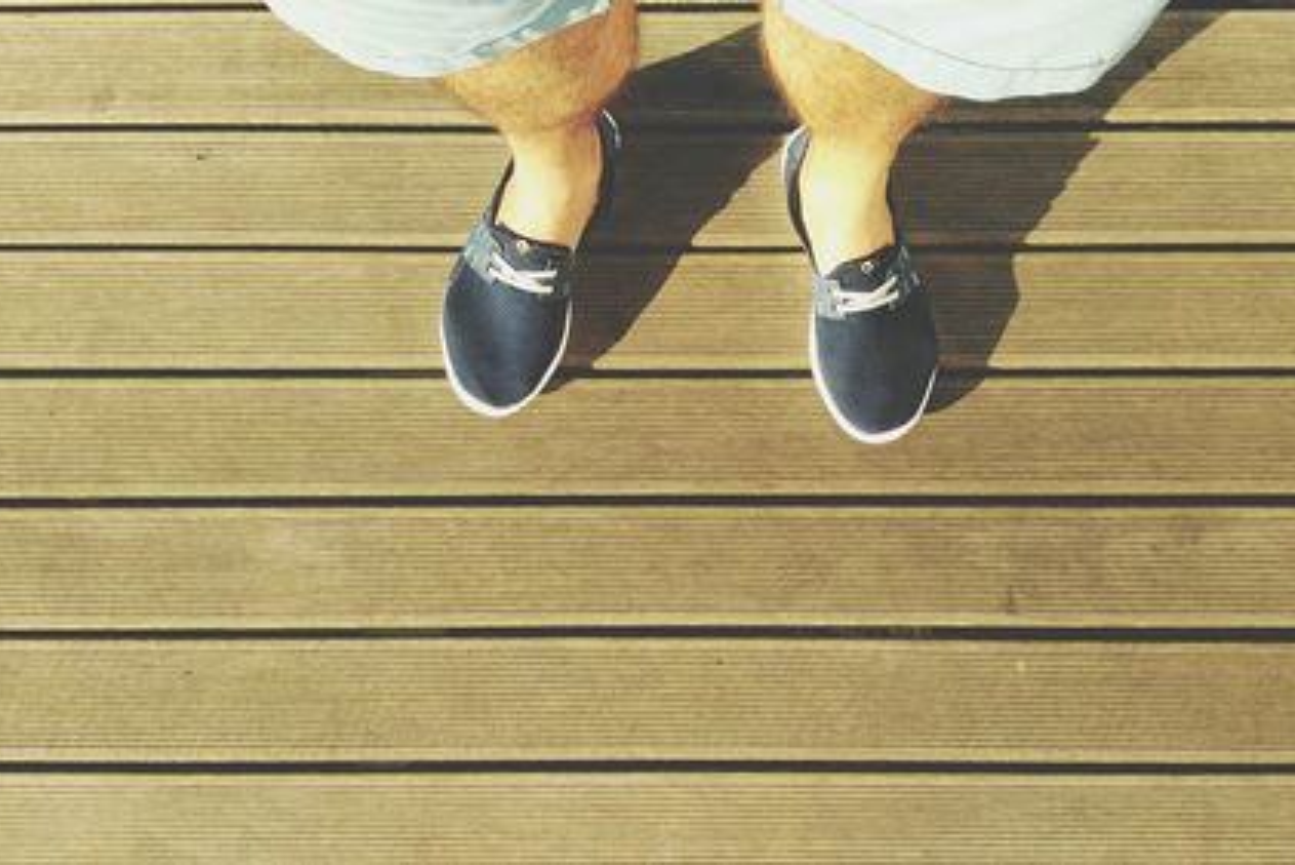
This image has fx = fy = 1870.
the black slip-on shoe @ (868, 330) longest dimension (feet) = 0.9
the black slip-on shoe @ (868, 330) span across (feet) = 0.3
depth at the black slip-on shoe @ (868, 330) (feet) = 5.2
